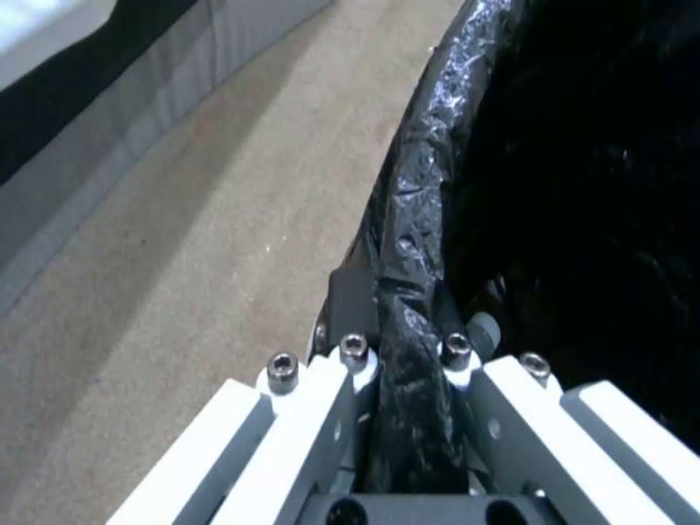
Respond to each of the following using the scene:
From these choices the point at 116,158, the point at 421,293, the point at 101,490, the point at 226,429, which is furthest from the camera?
the point at 116,158

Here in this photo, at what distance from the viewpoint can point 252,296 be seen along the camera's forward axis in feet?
1.73

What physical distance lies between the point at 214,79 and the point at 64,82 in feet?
1.25

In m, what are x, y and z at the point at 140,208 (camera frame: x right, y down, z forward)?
(-0.330, -0.062, 0.558)

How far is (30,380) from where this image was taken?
1.411 ft

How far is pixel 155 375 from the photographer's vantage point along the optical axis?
0.46 metres

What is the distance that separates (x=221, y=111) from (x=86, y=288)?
13.00 inches

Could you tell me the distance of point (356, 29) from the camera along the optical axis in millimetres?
883

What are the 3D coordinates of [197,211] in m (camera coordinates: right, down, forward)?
(-0.245, -0.060, 0.575)

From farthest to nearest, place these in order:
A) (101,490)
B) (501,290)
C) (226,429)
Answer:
(101,490) → (501,290) → (226,429)

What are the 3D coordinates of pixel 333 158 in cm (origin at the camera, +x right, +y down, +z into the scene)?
(-3.1, -14.5, 67.8)

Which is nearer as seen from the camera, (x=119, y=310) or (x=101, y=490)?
(x=101, y=490)

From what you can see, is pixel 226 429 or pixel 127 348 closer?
pixel 226 429

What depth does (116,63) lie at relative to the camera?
0.39m

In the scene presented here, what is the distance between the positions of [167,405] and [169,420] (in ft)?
0.05

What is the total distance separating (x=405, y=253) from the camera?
0.10 m

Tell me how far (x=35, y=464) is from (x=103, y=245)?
227 mm

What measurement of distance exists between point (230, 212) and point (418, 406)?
551 millimetres

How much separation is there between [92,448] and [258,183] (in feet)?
1.20

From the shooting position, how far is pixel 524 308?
0.25 m

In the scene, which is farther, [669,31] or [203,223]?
[203,223]

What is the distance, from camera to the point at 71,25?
11.27 inches

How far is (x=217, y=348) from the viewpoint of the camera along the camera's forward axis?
48.5cm
